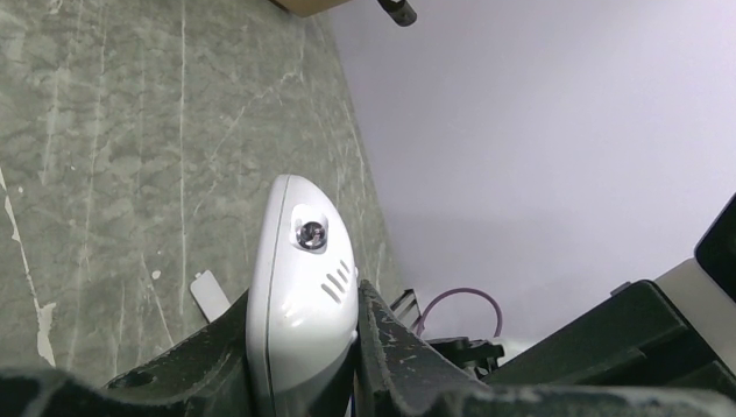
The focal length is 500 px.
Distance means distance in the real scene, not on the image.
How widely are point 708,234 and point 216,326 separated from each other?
182 mm

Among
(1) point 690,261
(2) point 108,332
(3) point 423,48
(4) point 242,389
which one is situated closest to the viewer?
(4) point 242,389

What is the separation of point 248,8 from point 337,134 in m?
0.21

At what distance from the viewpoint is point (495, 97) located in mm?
761

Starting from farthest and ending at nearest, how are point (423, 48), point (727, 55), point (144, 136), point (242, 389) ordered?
point (423, 48) > point (727, 55) > point (144, 136) > point (242, 389)

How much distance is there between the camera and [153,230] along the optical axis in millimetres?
322

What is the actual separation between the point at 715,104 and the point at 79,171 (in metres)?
0.74

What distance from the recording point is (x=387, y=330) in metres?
0.10

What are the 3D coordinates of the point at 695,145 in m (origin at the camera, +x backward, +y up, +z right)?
(-0.684, 0.083, 0.429)

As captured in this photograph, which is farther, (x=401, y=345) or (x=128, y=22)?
(x=128, y=22)

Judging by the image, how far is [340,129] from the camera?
2.370ft

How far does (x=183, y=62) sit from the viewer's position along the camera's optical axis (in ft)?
1.32

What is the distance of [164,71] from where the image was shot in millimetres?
378

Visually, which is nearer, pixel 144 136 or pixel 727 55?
pixel 144 136

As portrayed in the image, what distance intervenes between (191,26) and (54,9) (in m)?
0.15

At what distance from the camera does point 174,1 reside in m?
0.41

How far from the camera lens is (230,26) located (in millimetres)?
492

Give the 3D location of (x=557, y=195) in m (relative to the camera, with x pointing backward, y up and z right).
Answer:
(-0.744, 0.019, 0.272)

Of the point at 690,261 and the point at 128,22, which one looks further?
the point at 128,22

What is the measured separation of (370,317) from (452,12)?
2.440ft

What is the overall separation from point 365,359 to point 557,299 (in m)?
0.73

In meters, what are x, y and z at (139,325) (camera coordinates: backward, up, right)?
(-0.290, -0.070, -0.137)

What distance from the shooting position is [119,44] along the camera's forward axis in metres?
0.34
